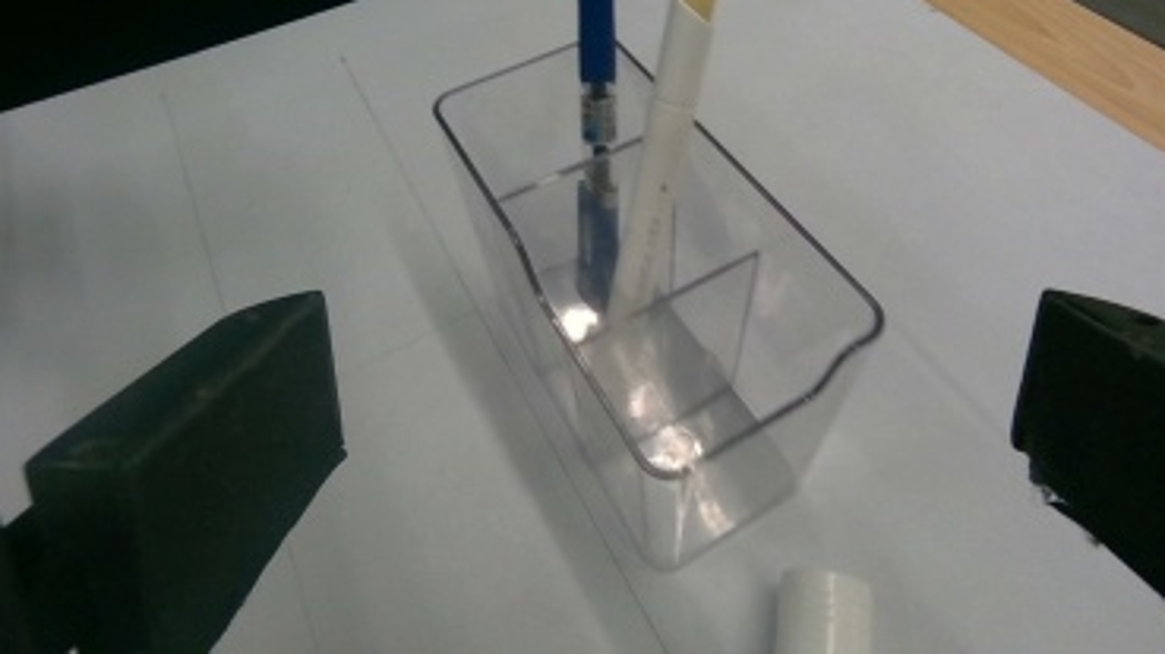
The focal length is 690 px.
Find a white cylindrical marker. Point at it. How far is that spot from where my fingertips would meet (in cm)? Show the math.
Where the fingertips would meet: at (665, 314), depth ≈ 11.2 cm
White cylindrical marker: at (822, 614), depth ≈ 18.3 cm
Forward = object depth - fingertip depth = 18.3 - 11.2 = 7.1 cm
Right of the fingertips ≈ 4.8 cm
Down from the fingertips ≈ 8.5 cm
Distance = √(forward² + right² + down²) = √(7.1² + 4.8² + 8.5²) = 12.1 cm
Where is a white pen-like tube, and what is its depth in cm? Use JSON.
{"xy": [689, 30], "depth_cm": 17.2}
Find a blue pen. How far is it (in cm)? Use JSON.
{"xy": [595, 263], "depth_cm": 21.9}
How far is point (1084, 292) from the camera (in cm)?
26.7
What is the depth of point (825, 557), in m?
0.215
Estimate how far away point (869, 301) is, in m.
0.150
